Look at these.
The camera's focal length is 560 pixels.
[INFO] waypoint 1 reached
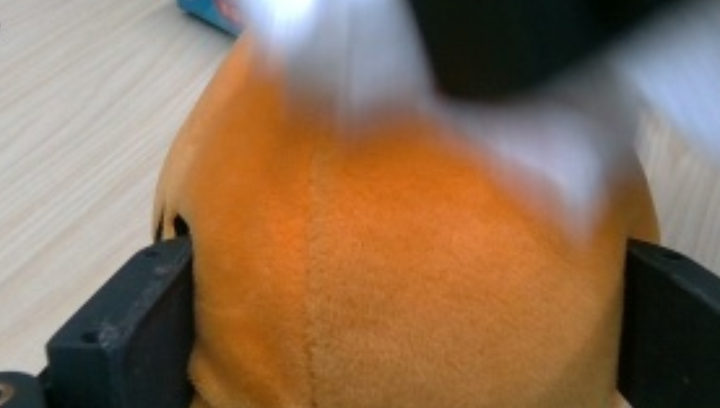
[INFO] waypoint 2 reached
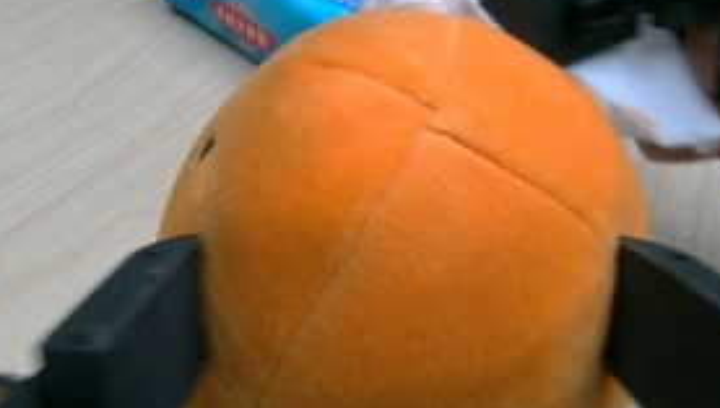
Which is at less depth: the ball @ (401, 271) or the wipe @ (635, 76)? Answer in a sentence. Between the wipe @ (635, 76) and the ball @ (401, 271), the nearer to the camera turns out to be the ball.
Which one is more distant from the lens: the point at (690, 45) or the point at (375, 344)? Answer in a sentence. Between the point at (690, 45) and the point at (375, 344), the object deeper in the scene is the point at (690, 45).
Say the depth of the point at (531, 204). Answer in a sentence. The z-distance from the camera to the point at (531, 204) is 81 millimetres.
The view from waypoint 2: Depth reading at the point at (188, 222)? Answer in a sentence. The camera is separated from the point at (188, 222) by 93 millimetres.
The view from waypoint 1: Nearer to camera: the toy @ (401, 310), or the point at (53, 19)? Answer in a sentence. Looking at the toy @ (401, 310) and the point at (53, 19), what sits nearer the lens is the toy @ (401, 310).
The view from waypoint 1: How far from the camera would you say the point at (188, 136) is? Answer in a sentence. The photo places the point at (188, 136) at a depth of 95 millimetres.
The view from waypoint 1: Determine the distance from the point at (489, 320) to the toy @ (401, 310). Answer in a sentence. The distance separating the point at (489, 320) and the toy @ (401, 310) is roughly 12 millimetres.
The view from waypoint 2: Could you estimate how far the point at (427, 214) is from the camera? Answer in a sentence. The estimated depth of the point at (427, 214) from the camera is 79 millimetres.
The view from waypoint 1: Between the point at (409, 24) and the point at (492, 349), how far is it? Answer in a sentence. A string stretched from the point at (492, 349) to the point at (409, 24) would measure 43 millimetres.
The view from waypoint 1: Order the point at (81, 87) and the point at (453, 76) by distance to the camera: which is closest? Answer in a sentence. Comparing the point at (81, 87) and the point at (453, 76), the smaller distance from the camera belongs to the point at (453, 76).
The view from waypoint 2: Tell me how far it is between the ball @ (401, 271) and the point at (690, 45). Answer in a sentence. The ball @ (401, 271) and the point at (690, 45) sit about 129 millimetres from each other.
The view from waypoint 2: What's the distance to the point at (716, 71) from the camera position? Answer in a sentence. The distance from the camera to the point at (716, 71) is 158 millimetres.
